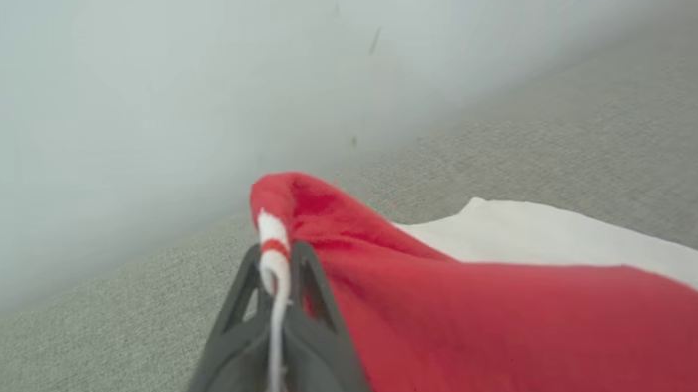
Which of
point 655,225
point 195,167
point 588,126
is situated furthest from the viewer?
point 195,167

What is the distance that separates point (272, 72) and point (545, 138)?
8.26 inches

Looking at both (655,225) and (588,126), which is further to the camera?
(588,126)

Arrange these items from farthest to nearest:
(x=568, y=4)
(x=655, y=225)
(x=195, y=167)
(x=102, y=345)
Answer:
(x=568, y=4) > (x=195, y=167) > (x=655, y=225) > (x=102, y=345)

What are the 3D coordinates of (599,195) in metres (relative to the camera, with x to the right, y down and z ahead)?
(0.133, 0.000, 0.281)

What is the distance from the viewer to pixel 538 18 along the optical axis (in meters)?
0.525

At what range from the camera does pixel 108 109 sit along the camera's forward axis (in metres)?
0.347

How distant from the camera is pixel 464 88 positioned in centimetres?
52.7

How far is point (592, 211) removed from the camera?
0.888 feet

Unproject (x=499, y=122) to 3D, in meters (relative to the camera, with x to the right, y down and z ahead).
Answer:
(0.101, -0.049, 0.354)

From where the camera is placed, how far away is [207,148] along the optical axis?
0.409 m

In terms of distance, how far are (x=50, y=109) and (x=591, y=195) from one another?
1.147 feet

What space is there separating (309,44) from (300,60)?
0.014m

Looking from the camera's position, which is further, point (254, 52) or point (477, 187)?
point (254, 52)

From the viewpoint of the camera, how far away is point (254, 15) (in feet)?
1.219

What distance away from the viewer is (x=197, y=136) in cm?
39.8

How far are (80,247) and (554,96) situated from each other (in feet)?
1.290

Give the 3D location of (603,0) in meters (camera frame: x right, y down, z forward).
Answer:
(0.259, -0.200, 0.556)

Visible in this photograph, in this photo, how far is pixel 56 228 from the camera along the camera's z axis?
370 millimetres

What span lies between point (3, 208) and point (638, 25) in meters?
0.672

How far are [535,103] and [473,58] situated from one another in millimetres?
159

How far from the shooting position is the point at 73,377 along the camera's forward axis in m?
0.200

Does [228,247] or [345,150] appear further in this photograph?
[345,150]
